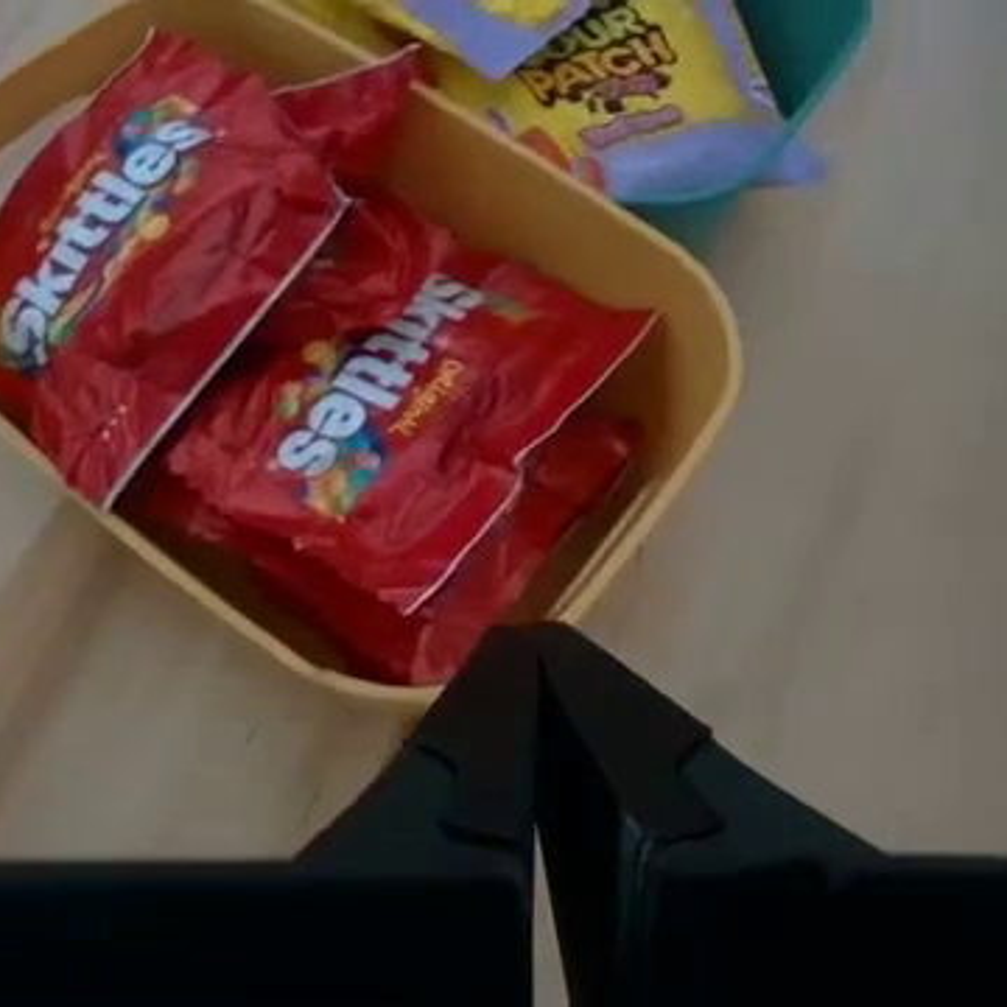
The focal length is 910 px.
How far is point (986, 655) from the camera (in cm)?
20.7
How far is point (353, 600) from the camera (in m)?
0.159
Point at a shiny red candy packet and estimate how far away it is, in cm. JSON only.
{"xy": [166, 213], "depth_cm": 16.5}
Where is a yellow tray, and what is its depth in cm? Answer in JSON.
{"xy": [465, 177], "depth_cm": 18.4}
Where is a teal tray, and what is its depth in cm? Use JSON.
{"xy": [801, 51], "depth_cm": 23.7}
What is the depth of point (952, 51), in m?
0.296
